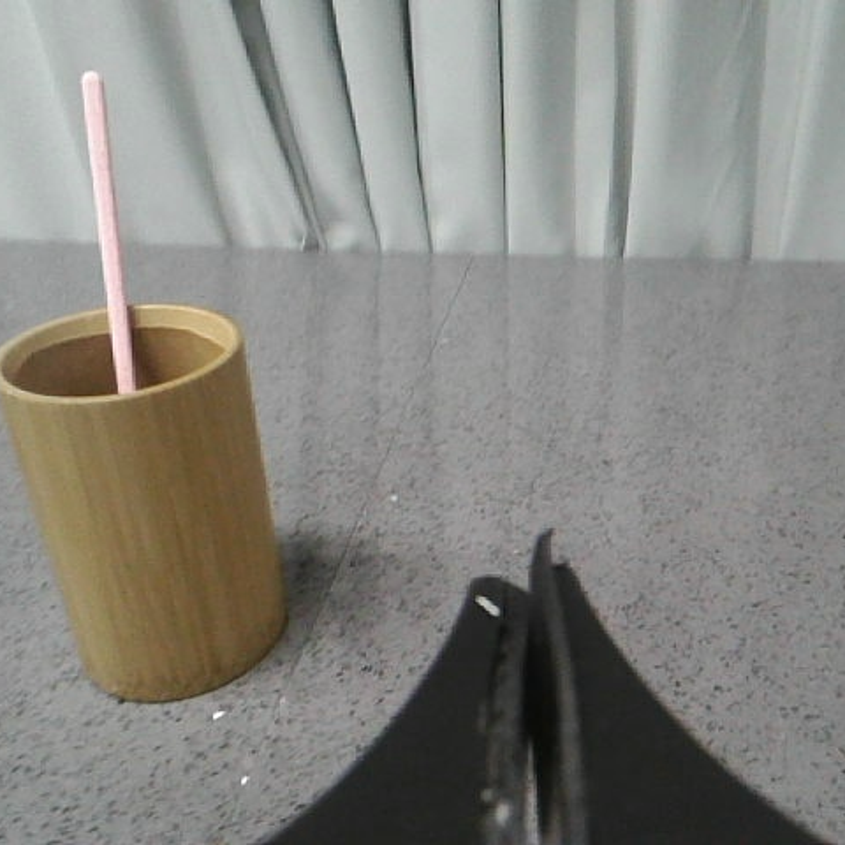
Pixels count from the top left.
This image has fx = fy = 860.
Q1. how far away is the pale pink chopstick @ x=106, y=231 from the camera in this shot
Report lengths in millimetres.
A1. 330 millimetres

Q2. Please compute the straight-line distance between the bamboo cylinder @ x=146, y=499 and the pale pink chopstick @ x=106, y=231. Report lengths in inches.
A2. 4.3 inches

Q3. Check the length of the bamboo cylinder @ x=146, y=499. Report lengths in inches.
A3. 5.9 inches

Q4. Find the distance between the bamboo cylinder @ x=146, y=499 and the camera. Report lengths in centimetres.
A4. 28.8 centimetres

